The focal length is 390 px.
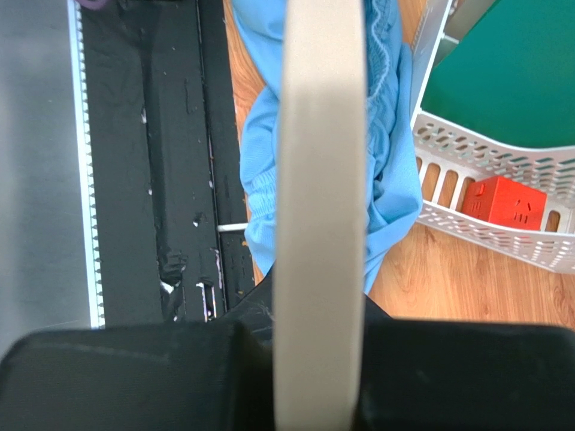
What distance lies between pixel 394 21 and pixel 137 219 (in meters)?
0.349

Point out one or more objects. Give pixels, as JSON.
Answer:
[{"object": "beige hanger", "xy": [320, 135]}]

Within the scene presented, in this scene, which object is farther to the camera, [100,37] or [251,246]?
[100,37]

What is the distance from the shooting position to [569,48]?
0.266 meters

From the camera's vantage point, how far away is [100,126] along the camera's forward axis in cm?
40.8

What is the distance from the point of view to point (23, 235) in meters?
0.394

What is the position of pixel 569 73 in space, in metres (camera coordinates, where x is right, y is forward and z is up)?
(0.225, 0.288, 0.113)

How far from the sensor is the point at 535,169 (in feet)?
1.230

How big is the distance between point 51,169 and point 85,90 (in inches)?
3.47

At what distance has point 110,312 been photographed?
0.395 m

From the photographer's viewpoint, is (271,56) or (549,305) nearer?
(271,56)

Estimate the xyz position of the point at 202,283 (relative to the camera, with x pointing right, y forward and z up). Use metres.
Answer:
(-0.087, 0.408, -0.070)

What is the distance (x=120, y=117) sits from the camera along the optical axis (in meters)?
0.410

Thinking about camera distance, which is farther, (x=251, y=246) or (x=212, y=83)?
(x=212, y=83)

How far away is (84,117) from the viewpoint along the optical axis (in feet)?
1.337

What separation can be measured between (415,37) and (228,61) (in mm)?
223

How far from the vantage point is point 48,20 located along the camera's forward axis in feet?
1.350

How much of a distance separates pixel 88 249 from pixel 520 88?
438 millimetres
